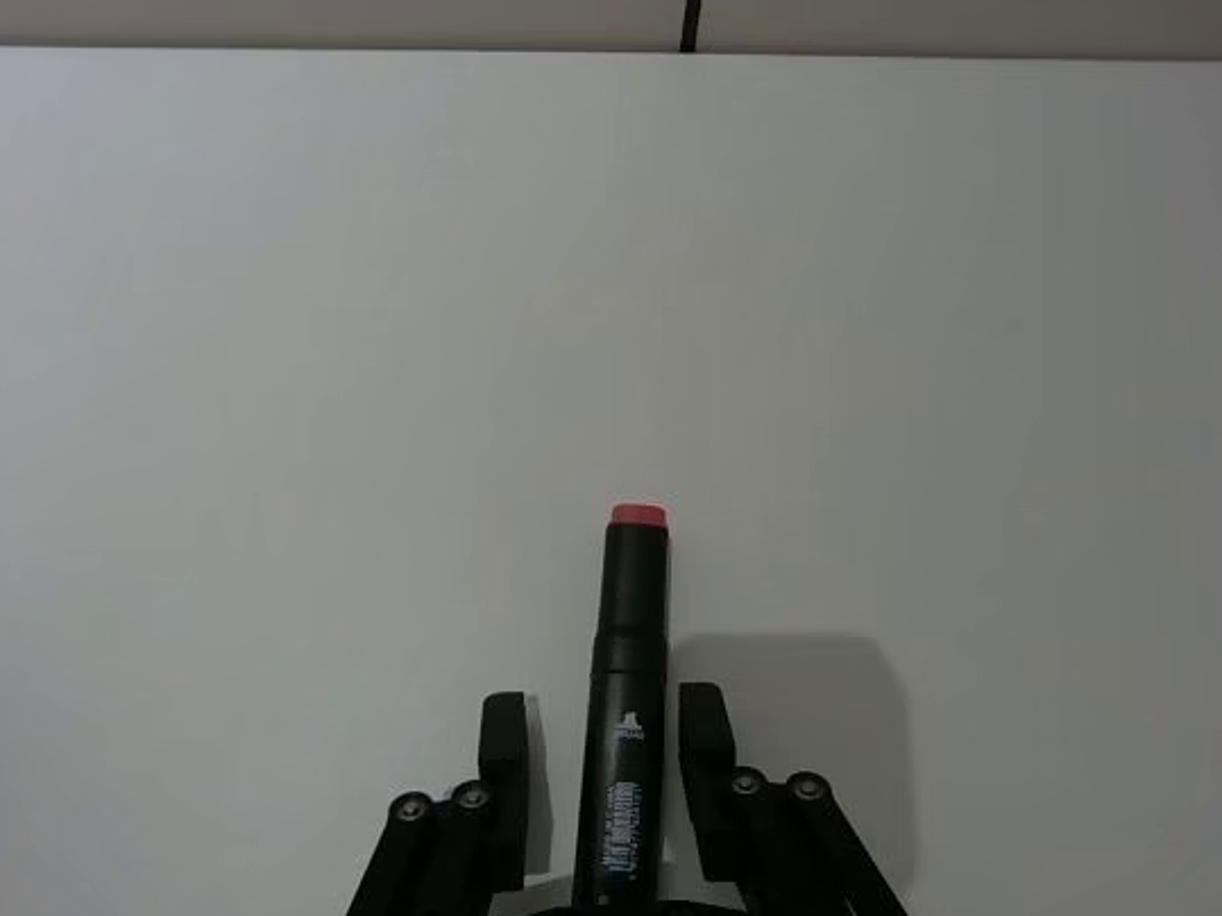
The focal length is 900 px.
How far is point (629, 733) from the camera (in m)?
0.159
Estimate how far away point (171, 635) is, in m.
0.195
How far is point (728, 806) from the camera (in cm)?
14.3
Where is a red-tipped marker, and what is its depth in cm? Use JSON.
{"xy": [629, 638], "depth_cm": 16.6}
